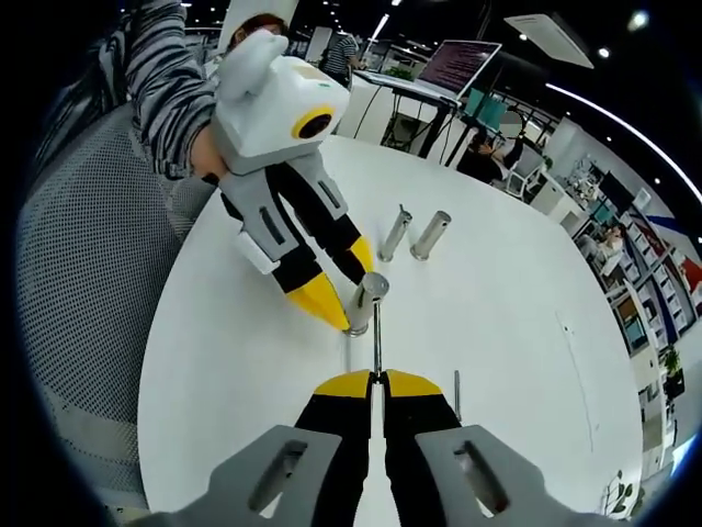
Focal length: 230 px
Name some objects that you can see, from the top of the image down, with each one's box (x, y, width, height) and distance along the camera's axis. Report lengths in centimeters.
- green potted plant: [384, 67, 30, 14]; 197.3 cm
- white office chair: [505, 167, 36, 34]; 196.4 cm
- silver metal cylinder: [377, 204, 35, 58]; 21.8 cm
- silver metal cylinder: [410, 211, 42, 50]; 23.9 cm
- silver metal cylinder: [346, 272, 43, 65]; 15.2 cm

